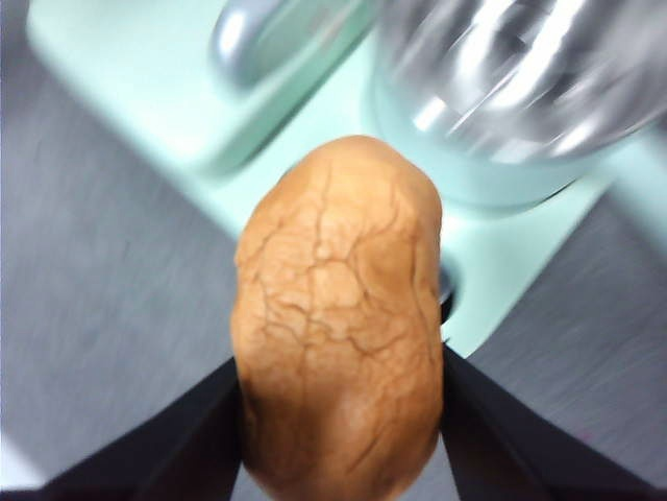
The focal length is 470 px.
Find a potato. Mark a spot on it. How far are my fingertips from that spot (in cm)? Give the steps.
Where the fingertips would meet: at (345, 361), depth: about 12.3 cm
Potato: at (339, 324), depth: about 9.0 cm
Forward = object depth - fingertip depth = 9.0 - 12.3 = -3.3 cm
Right of the fingertips: about -0.1 cm
Down from the fingertips: about -1.5 cm
Straight-line distance = sqrt(forward^2 + right^2 + down^2) = sqrt((-3.3)^2 + (-0.1)^2 + (-1.5)^2) = 3.6 cm
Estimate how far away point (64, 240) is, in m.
0.356
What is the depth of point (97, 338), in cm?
33.9
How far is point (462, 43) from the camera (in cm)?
21.0
